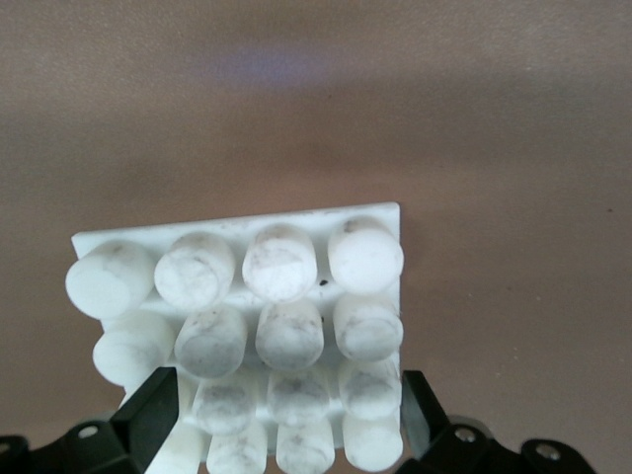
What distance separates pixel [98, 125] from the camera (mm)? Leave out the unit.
136
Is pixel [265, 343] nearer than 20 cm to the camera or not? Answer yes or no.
yes
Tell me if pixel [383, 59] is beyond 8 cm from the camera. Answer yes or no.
yes
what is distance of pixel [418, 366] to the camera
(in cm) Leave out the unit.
18
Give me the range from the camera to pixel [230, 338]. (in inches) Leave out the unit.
6
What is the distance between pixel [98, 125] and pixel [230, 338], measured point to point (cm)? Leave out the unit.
9
